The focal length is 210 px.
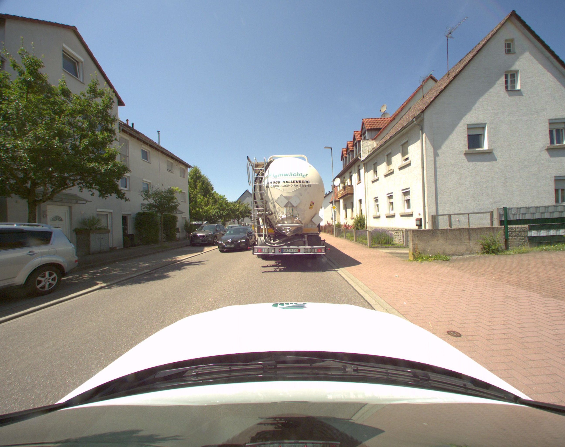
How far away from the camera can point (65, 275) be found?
5.49 metres

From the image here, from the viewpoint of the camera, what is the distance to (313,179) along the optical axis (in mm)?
6860

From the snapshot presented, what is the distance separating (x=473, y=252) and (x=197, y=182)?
44.0m

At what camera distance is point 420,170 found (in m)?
11.5

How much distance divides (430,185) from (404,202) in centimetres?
260

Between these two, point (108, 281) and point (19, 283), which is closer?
point (19, 283)

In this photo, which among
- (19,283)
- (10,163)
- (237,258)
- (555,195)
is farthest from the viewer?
(555,195)

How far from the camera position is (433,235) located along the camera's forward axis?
7.33 meters

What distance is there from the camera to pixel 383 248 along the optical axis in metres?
10.9

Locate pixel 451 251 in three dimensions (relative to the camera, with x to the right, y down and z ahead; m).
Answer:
(5.70, 1.00, 7.28)

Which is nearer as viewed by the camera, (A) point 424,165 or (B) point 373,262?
(B) point 373,262

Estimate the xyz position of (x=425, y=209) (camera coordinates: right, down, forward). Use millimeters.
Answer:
(7277, -669, 11075)

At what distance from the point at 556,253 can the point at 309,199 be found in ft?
24.4

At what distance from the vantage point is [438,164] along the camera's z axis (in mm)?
10923

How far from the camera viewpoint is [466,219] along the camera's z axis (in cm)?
1084

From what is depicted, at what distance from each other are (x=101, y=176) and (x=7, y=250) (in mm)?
4484

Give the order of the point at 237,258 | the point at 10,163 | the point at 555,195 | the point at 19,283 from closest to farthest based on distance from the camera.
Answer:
the point at 19,283, the point at 10,163, the point at 237,258, the point at 555,195

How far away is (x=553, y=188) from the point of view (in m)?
10.6

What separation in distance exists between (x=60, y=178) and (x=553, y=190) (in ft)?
71.4

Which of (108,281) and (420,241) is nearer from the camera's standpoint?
(108,281)

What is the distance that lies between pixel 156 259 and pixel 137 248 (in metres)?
5.24

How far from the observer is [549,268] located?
16.3ft

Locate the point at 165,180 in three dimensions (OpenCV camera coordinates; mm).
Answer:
(-11646, -3956, 20416)
